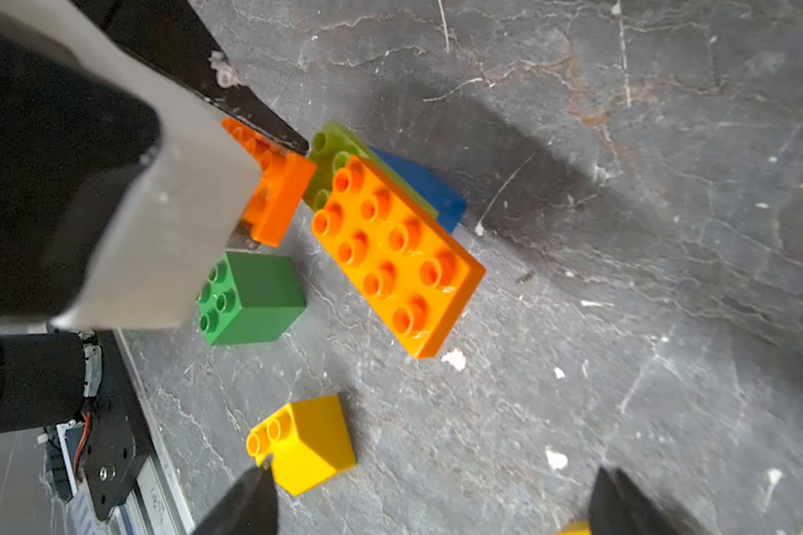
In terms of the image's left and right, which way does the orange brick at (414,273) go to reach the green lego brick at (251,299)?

left

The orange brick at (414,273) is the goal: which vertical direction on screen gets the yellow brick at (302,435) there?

up

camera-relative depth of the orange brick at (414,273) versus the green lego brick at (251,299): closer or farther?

closer

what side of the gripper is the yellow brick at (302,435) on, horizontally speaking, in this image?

left

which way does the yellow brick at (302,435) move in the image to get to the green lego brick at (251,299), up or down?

up

